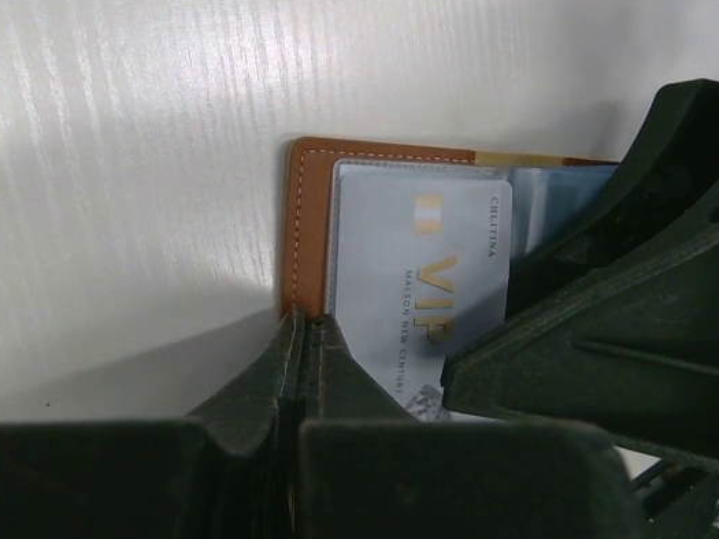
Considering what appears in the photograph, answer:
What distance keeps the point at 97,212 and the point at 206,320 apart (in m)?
0.04

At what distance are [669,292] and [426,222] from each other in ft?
0.21

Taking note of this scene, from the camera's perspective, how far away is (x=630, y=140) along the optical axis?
0.720 feet

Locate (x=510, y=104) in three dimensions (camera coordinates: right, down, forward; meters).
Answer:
(0.051, -0.056, 0.182)

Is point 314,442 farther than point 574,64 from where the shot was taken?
No

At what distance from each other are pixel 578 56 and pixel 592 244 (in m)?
0.08

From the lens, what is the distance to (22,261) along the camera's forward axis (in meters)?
0.12

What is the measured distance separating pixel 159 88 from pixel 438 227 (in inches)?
3.30

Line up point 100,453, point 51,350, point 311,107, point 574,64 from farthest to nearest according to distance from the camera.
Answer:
1. point 574,64
2. point 311,107
3. point 51,350
4. point 100,453

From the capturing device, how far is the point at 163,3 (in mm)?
121

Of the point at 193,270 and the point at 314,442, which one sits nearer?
the point at 314,442

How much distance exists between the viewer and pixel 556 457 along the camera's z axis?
33mm

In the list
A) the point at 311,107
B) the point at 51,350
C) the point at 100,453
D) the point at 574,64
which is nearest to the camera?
the point at 100,453

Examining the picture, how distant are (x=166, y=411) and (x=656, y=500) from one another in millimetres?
278

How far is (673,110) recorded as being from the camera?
0.17 metres

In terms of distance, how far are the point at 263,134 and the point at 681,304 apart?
114mm

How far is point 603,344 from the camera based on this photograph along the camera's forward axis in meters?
0.14

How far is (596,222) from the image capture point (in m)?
0.17

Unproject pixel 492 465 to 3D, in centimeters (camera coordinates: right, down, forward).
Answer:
(0.8, 1.2, 3.3)

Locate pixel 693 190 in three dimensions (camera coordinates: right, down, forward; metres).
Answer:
(0.102, -0.024, 0.166)

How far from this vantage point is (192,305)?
5.39 inches

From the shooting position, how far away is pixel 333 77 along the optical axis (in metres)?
0.15

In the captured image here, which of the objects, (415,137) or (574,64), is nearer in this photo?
(415,137)
